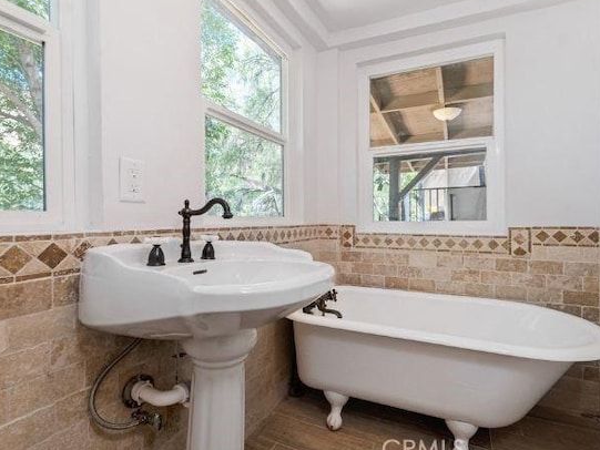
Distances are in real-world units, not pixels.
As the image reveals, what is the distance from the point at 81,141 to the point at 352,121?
6.23 feet

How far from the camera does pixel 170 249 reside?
47.7 inches

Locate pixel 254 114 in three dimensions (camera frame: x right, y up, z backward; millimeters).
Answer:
(-276, 671, -1996)

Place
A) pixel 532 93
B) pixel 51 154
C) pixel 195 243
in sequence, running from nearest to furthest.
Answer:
pixel 51 154 < pixel 195 243 < pixel 532 93

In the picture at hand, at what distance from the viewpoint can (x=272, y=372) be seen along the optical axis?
75.0 inches

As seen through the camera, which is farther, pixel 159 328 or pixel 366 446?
pixel 366 446

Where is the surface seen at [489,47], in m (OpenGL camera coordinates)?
(1.25, 1.17, -2.15)

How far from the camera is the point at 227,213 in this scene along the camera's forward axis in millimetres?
1157

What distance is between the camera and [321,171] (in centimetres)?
253

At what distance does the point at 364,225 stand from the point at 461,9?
4.98 ft

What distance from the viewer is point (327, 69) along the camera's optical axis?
2.52 metres

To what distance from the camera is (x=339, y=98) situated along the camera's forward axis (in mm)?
2537

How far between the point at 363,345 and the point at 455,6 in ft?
6.97

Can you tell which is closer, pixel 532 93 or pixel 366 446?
pixel 366 446

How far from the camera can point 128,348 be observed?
106 centimetres

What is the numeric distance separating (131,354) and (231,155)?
1.09m

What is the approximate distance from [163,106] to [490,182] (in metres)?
2.00

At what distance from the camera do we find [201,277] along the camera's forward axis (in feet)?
3.75

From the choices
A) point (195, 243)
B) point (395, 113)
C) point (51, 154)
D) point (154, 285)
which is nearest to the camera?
point (154, 285)

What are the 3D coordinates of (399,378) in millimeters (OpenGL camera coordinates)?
(481, -739, -1564)

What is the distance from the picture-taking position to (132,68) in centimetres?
114

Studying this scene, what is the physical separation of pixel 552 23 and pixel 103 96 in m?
2.43
